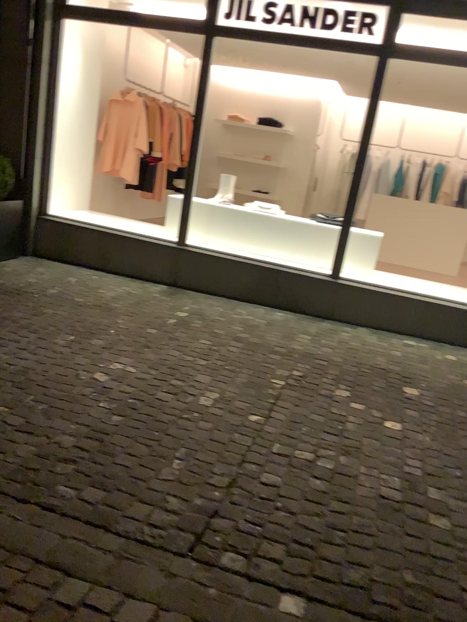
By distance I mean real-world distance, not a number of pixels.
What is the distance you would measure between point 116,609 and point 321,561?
29.8 inches

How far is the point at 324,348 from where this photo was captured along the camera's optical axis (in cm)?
433

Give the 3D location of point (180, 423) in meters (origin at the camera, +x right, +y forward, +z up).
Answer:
(-0.27, 2.87, -0.58)

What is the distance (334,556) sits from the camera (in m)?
2.07

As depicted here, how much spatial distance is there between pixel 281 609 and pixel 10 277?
402 centimetres

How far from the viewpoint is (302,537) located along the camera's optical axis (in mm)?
2151

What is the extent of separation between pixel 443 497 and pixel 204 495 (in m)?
1.10

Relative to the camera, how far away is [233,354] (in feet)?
12.9

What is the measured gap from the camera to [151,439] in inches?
105

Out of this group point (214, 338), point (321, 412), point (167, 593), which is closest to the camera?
point (167, 593)

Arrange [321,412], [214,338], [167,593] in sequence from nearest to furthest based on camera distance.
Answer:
[167,593]
[321,412]
[214,338]

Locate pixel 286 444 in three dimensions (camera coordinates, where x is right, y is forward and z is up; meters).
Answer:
(0.27, 2.83, -0.68)

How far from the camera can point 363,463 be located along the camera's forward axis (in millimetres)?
2753

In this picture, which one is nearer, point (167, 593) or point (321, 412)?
point (167, 593)

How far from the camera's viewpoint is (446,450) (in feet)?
9.82

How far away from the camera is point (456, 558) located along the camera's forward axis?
2.15 m

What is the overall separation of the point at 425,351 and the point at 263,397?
1930mm

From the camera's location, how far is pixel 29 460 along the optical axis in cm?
237

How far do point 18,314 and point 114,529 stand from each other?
2.44 metres

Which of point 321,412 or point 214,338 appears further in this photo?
point 214,338

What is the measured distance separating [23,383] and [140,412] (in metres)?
0.67

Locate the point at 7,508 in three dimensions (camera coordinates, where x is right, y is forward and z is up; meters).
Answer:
(-0.83, 2.06, -0.73)
